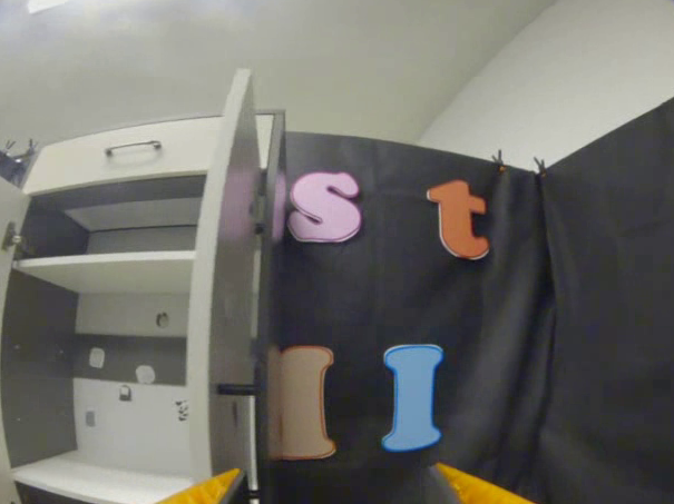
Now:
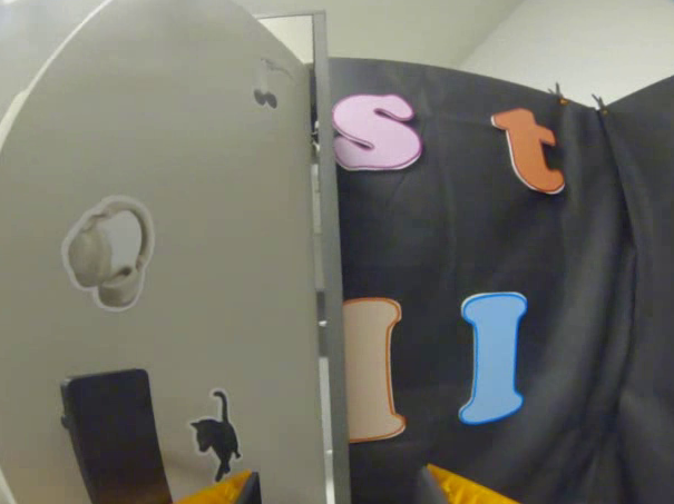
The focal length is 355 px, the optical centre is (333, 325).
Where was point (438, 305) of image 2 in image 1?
[365, 353]
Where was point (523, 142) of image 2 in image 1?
[453, 213]
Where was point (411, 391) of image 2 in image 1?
[341, 421]
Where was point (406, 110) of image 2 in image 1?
[353, 187]
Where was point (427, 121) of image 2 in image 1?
[369, 198]
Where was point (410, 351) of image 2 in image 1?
[340, 389]
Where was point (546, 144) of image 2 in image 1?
[476, 213]
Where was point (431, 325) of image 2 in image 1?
[359, 369]
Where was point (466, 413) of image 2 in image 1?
[388, 442]
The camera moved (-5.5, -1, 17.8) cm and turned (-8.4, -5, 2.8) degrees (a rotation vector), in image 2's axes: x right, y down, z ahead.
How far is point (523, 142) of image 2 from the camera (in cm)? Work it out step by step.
In image 1: (453, 213)
Lens distortion: too large to triangulate
Estimated depth ~ 68.2 cm
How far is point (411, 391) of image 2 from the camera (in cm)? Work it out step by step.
In image 1: (341, 421)
Lens distortion: too large to triangulate
Estimated depth ~ 69.4 cm
